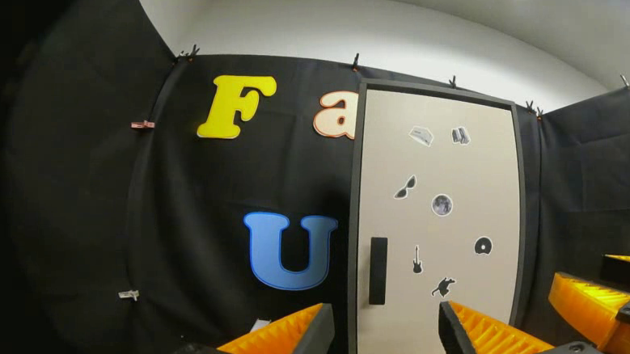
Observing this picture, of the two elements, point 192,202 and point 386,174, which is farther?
point 192,202

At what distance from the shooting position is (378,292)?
42.3cm

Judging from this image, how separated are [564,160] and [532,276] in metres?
0.708

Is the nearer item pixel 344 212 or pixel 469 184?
pixel 469 184

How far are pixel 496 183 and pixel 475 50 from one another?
1.696 m

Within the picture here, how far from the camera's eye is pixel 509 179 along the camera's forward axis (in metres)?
0.443

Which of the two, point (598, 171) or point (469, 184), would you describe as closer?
point (469, 184)

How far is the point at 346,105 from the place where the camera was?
38.70 inches

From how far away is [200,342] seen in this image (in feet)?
2.507

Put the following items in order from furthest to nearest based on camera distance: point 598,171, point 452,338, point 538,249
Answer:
point 538,249 → point 598,171 → point 452,338

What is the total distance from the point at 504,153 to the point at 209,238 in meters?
0.945

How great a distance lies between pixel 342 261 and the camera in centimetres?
85.0

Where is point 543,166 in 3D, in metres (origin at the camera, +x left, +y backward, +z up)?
(-1.162, -0.948, 0.075)

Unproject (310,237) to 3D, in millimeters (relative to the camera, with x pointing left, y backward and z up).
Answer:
(20, -867, -232)

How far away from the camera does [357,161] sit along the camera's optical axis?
499 millimetres

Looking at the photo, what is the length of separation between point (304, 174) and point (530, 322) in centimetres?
137.0

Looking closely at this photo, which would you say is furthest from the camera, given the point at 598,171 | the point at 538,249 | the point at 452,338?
the point at 538,249

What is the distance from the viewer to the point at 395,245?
0.453 metres

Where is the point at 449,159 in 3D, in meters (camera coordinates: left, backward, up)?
(-0.270, -0.473, 0.043)

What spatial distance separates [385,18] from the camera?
152.6 cm

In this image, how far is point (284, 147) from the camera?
0.933 m

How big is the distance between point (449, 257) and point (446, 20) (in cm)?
212.2

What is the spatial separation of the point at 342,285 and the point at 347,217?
28.0 centimetres
